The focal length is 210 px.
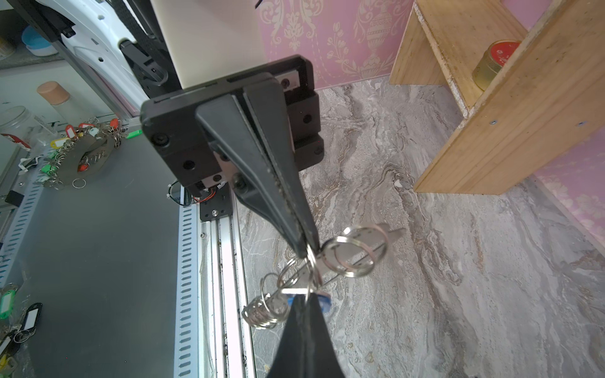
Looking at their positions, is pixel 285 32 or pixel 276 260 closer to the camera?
pixel 276 260

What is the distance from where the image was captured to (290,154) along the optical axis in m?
0.10

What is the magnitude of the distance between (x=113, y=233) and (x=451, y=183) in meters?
0.75

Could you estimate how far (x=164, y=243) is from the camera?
0.46 meters

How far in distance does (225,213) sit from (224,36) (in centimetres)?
42.2

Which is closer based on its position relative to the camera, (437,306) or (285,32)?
(437,306)

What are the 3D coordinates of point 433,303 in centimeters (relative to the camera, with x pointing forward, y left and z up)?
(39.1, -23.8, -20.5)

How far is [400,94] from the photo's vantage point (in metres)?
0.68

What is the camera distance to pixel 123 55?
214mm

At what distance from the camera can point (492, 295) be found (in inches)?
15.55

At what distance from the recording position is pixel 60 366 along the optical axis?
14.03 inches

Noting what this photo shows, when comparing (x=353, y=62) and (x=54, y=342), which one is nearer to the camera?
(x=54, y=342)

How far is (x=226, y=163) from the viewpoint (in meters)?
0.12

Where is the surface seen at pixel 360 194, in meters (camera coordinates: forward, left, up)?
(0.506, -0.135, -0.024)

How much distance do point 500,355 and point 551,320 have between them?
0.395ft

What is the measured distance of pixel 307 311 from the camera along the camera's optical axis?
7.9 cm

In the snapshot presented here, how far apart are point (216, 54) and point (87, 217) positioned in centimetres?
60.8

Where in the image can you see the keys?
(324, 302)
